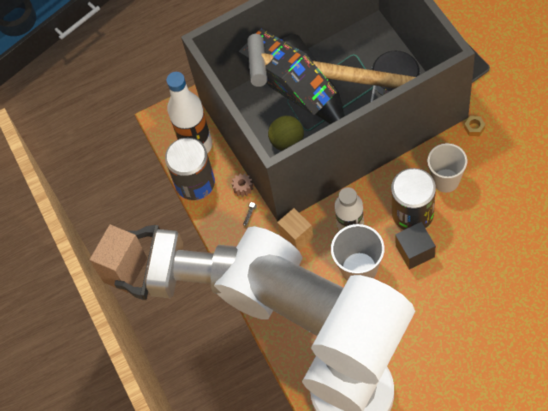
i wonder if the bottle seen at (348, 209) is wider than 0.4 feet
No
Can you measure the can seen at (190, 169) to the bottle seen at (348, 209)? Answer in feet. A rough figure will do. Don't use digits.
One foot
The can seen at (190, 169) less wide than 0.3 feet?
Yes
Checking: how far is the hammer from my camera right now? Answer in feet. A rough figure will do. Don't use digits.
Seven feet
